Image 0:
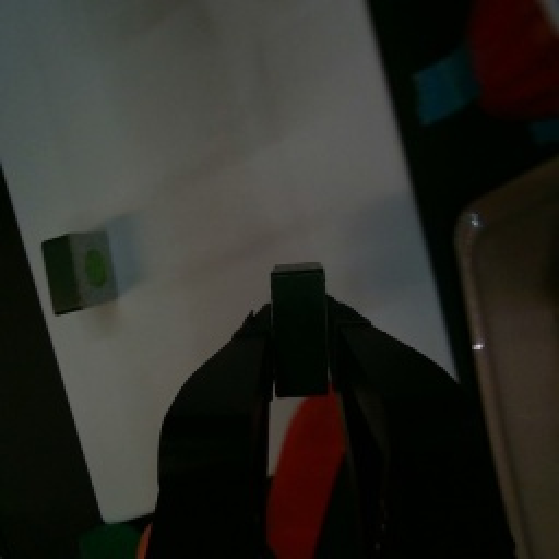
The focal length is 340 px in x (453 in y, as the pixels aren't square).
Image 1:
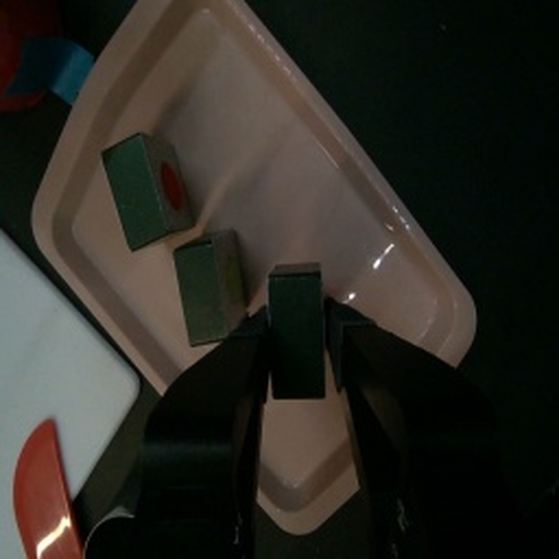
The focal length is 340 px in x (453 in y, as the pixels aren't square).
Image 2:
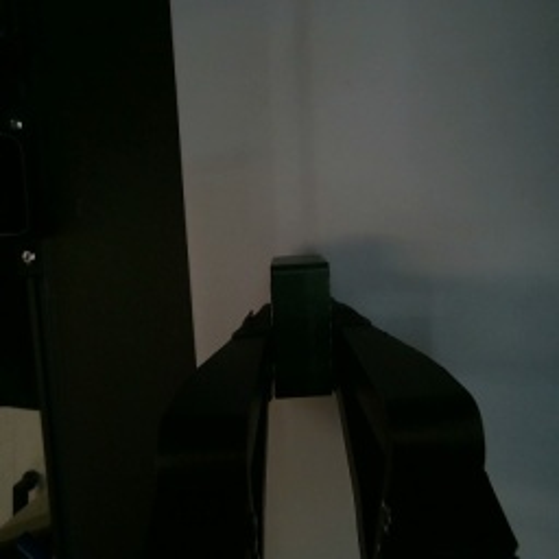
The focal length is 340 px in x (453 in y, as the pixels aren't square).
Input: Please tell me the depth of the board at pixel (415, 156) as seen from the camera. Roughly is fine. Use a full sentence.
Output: The camera's distance to the board at pixel (415, 156) comes out to 15 centimeters.
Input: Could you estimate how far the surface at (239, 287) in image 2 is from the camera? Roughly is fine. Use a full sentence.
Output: Relative to the camera, the surface at (239, 287) in image 2 sits at a depth of 17 centimeters.
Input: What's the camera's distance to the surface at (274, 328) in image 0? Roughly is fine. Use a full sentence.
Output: The photo places the surface at (274, 328) in image 0 at a depth of 12 centimeters.
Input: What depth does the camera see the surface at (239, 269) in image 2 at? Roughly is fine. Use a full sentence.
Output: Along the camera's viewing axis, the surface at (239, 269) in image 2 is 17 centimeters out.
